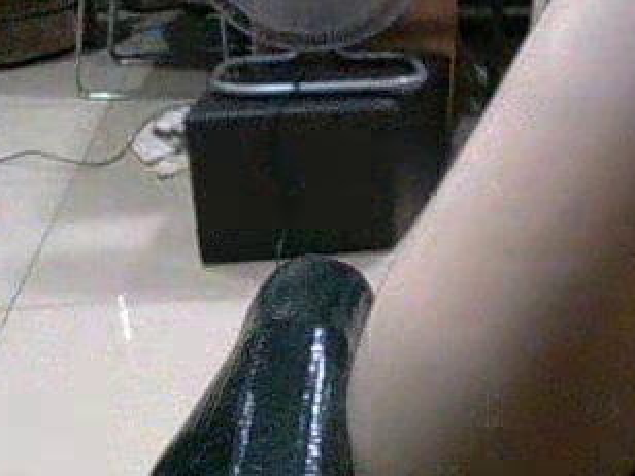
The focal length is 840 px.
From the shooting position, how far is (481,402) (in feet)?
0.190

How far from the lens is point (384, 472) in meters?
0.063

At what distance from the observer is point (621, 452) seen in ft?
0.194

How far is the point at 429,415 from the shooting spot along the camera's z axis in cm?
5.9

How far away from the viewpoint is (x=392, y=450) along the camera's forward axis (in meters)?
0.062

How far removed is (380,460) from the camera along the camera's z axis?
63mm

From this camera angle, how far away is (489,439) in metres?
0.059
